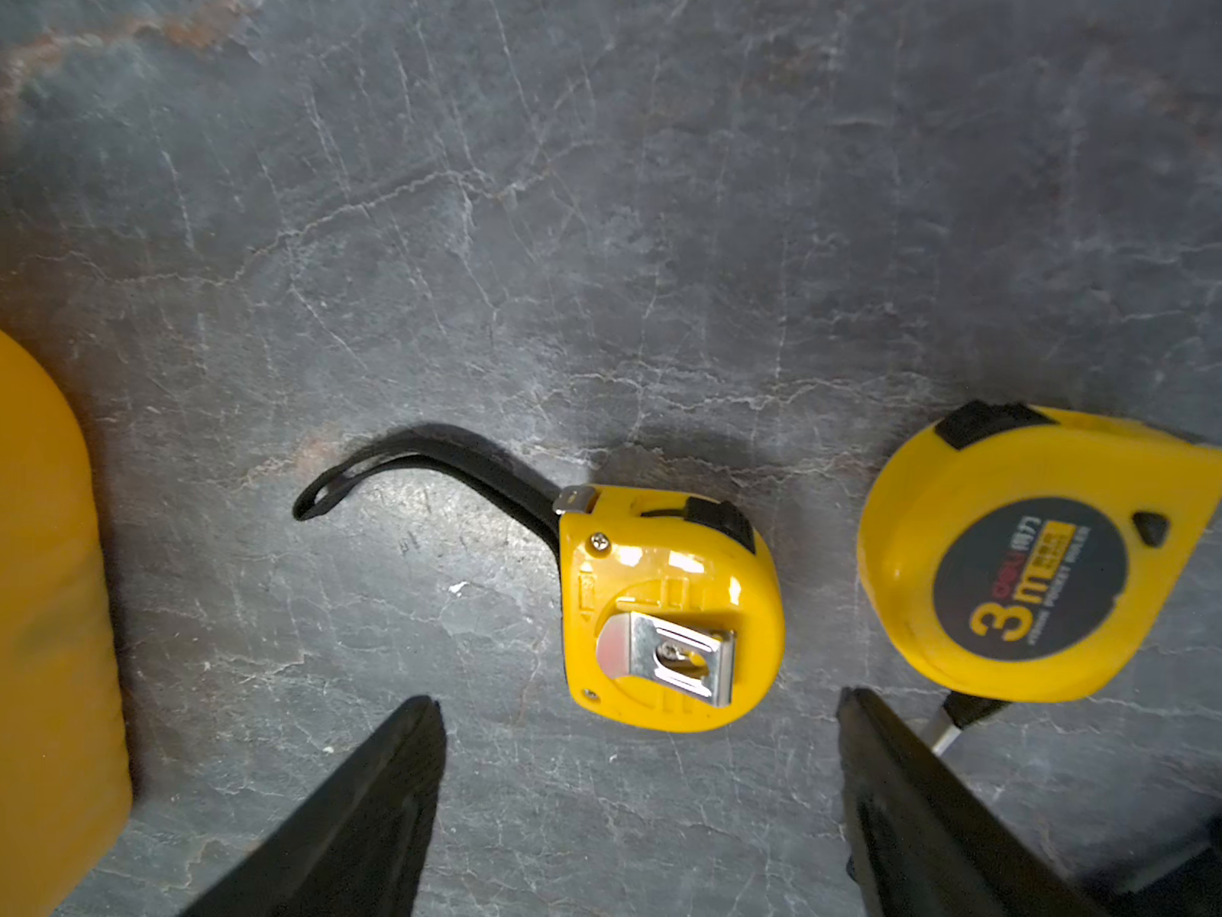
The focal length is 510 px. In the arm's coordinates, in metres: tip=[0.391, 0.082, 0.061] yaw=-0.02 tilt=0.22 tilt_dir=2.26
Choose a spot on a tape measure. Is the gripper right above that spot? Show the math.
Tape measure: at (1036, 517)
Spot straight below the gripper: (657, 637)
Offset right in the image ≈ 0.072 m
Offset up in the image ≈ 0.035 m
Image right, in the arm's axes = (cos(yaw), sin(yaw)) = (cos(-0.02), sin(-0.02)) = (1.000, -0.020)
Image up, in the arm's axes = (-sin(yaw), cos(yaw)) = (0.020, 1.000)
Move = offset right * image right + offset up * image up = 0.072 * (1.000, -0.020) + 0.035 * (0.020, 1.000) = (0.073, 0.034) m
Target = tip + move = (0.391, 0.082) + (0.073, 0.034) = (0.464, 0.116) m
Length of the move = sqrt(0.073^2 + 0.034^2) = 0.081 m
Lined up (within 0.02 m)? 0.081 >= 0.02, so no
